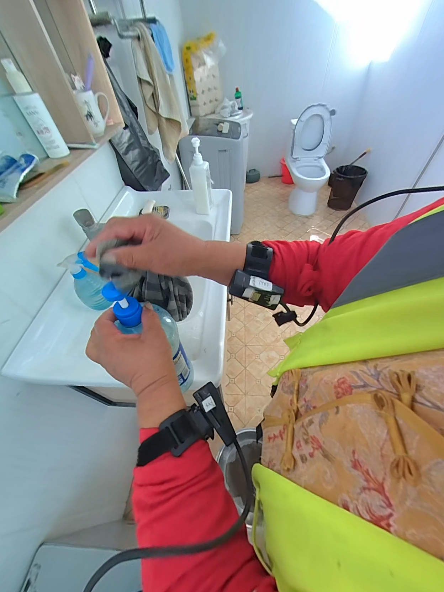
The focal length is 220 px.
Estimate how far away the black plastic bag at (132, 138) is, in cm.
79.8
